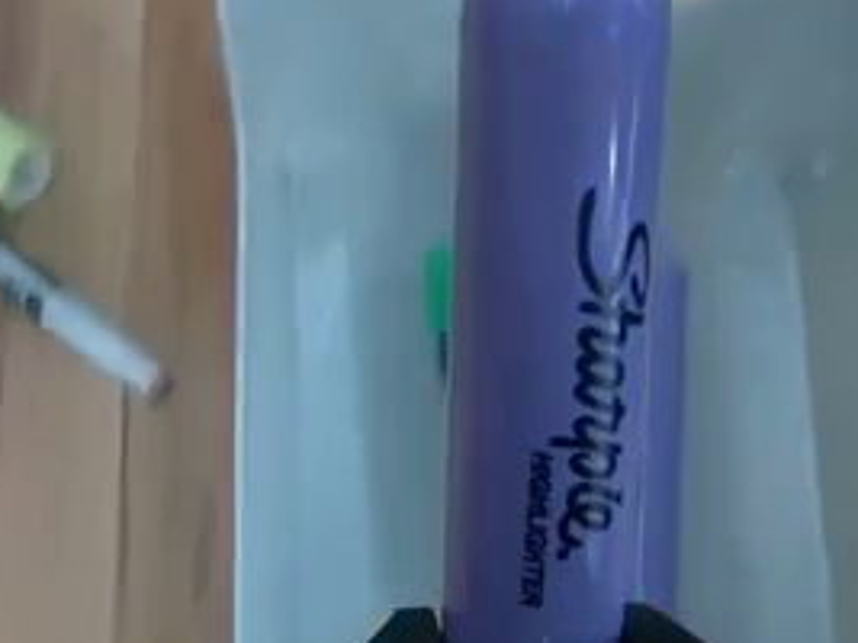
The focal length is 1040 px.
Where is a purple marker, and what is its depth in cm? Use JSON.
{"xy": [567, 4], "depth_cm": 7.8}
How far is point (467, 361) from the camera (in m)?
0.088
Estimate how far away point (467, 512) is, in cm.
9.0
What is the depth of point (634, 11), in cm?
8.0
